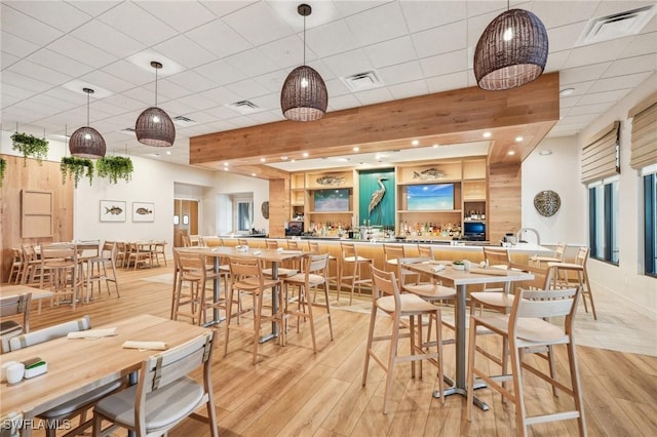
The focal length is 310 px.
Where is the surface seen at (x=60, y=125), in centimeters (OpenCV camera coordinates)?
(-547, -189, 635)

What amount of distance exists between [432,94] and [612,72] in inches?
88.3

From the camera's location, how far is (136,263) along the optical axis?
8.59 m

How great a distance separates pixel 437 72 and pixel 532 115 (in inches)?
52.1

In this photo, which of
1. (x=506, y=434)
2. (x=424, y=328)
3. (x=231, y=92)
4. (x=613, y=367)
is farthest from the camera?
(x=231, y=92)

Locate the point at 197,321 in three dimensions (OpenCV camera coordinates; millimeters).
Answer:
(-1736, 1369, 4129)

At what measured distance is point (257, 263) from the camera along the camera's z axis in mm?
3184

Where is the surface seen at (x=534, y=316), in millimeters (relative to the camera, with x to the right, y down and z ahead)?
(1231, 586, 1861)

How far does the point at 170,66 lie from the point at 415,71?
10.1 ft

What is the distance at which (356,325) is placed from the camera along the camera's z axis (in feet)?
13.5

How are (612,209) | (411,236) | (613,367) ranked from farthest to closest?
1. (411,236)
2. (612,209)
3. (613,367)

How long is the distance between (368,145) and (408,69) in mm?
1472

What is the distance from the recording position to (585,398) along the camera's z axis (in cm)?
247

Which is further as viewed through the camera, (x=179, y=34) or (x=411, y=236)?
(x=411, y=236)

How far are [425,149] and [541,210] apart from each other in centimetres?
329

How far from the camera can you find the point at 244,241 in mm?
7352

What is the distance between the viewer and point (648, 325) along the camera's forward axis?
13.3 ft

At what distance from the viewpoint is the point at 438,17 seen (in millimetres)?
2932

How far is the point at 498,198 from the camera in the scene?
21.9 feet

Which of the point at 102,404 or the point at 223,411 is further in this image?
the point at 223,411

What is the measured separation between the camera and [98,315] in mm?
4594

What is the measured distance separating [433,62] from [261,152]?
11.7ft

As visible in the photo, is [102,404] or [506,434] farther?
[506,434]
